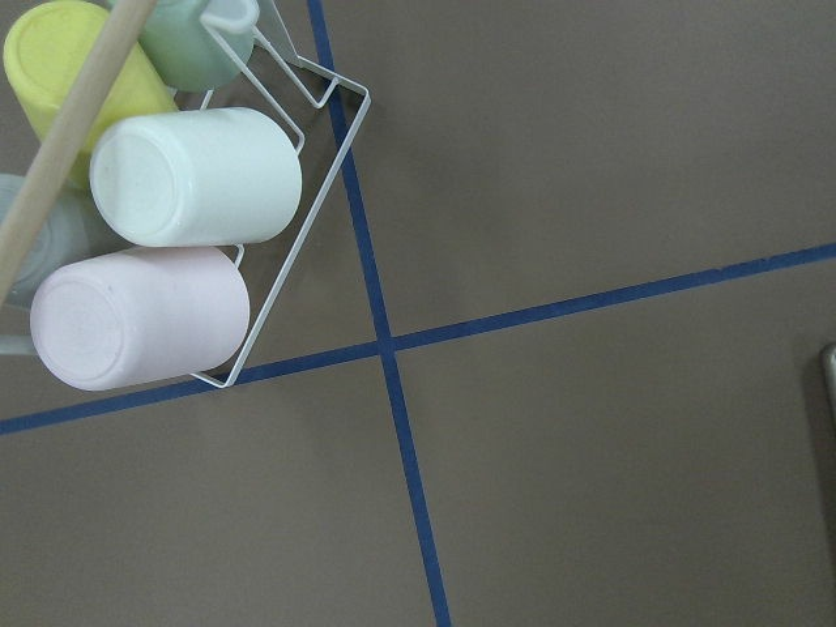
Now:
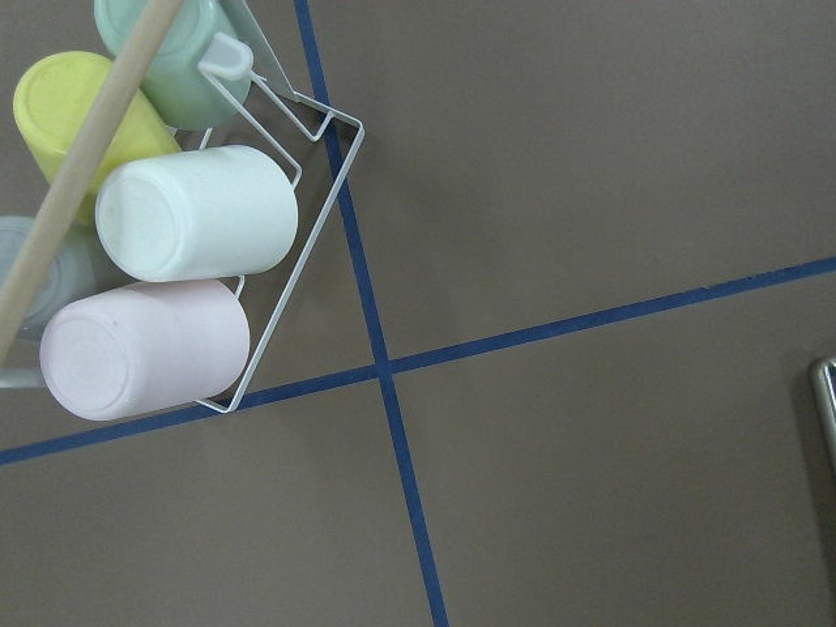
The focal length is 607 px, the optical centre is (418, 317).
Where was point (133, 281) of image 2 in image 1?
[130, 246]
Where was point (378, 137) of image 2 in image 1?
[384, 106]
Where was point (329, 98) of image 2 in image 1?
[334, 64]
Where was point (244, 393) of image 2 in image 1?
[242, 368]
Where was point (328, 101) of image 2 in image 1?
[333, 67]
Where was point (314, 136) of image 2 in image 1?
[318, 103]
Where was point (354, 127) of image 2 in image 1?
[360, 95]
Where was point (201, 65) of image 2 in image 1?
[204, 18]
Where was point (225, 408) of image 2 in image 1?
[222, 383]
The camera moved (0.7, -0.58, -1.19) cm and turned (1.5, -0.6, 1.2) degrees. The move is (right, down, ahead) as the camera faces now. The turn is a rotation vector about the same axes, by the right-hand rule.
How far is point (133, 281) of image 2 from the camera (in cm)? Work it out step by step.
Same point in image 1: (130, 246)
Lens distortion: small
Corrected for the turn = (130, 246) rotated by (-1.5, 0.6, -1.2) degrees = (137, 268)
Shift in y = 268 − 281 = -13 px
Pixels from centre = 268 − 317 = -49 px
Depth = (focal length × move down − pixels from centre × move ahead) ÷ shift = (607 × (-0.58) − (-49) × (-1.19)) ÷ (-13) = (-352.06 − 58.31) ÷ (-13) = -410.37 ÷ (-13) = 31.6 cm
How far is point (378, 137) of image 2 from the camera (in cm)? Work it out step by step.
Same point in image 1: (384, 106)
Lens distortion: small
Corrected for the turn = (384, 106) rotated by (-1.5, 0.6, -1.2) degrees = (386, 124)
Shift in y = 124 − 137 = -13 px
Pixels from centre = 124 − 317 = -193 px
Depth = (focal length × move down − pixels from centre × move ahead) ÷ shift = (607 × (-0.58) − (-193) × (-1.19)) ÷ (-13) = (-352.06 − 229.67) ÷ (-13) = -581.73 ÷ (-13) = 44.7 cm
